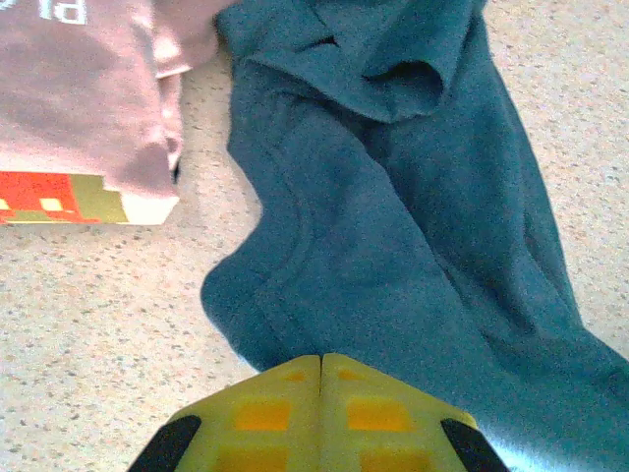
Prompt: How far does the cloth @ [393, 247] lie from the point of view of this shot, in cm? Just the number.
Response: 20.4

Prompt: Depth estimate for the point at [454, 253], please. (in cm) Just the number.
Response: 23.4

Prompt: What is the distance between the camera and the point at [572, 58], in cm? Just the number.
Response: 31.6

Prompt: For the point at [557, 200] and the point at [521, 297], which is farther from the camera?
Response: point at [557, 200]

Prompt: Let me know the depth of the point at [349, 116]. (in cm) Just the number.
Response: 25.8

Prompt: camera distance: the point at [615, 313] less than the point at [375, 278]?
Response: Nope.

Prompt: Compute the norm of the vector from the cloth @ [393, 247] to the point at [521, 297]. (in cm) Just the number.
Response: 7.9

